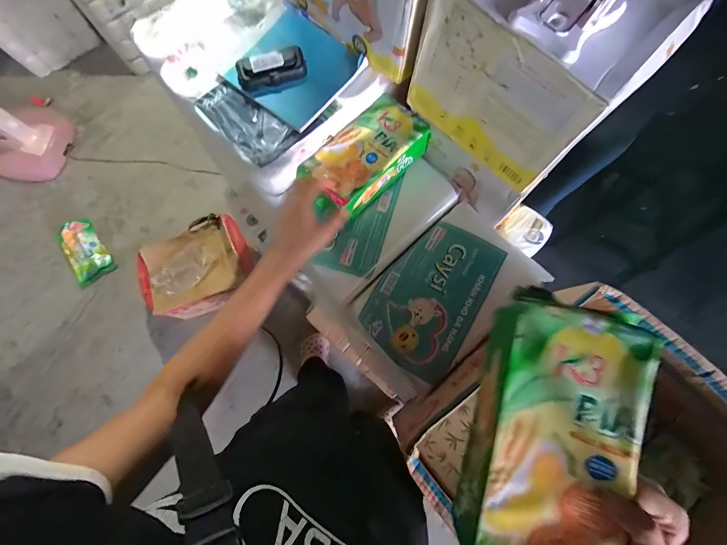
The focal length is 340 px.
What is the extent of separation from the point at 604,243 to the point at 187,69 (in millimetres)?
1462

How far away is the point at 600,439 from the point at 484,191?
432 millimetres

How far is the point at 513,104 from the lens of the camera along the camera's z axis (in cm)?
42.8

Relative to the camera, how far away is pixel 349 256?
1.979ft

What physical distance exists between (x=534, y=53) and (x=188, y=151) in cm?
152.2

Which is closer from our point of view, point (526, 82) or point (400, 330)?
point (526, 82)

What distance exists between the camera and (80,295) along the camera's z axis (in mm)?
1383

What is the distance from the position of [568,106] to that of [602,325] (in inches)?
10.16

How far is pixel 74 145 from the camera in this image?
5.080 ft

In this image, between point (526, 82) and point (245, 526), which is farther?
point (526, 82)

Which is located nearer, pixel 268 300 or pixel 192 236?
pixel 268 300

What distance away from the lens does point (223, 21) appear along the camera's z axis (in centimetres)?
58.4

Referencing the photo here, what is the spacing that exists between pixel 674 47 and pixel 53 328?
1.94 metres

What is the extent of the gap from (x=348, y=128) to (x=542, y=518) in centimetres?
56.3

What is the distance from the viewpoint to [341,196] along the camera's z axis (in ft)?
1.81

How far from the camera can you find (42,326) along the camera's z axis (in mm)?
1350

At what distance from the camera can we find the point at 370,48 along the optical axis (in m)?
0.54

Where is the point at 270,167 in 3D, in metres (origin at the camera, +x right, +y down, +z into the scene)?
(-0.147, -0.165, 0.533)

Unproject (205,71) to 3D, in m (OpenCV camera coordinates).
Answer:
(-0.263, -0.336, 0.565)

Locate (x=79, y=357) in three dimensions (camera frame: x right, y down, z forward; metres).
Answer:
(-1.155, 0.345, 1.382)

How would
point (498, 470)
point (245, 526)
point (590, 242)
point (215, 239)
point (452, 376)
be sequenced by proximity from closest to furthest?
point (245, 526), point (498, 470), point (452, 376), point (215, 239), point (590, 242)

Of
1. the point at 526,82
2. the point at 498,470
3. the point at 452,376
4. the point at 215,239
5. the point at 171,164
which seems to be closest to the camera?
the point at 498,470

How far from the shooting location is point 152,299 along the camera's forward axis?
1.17 metres
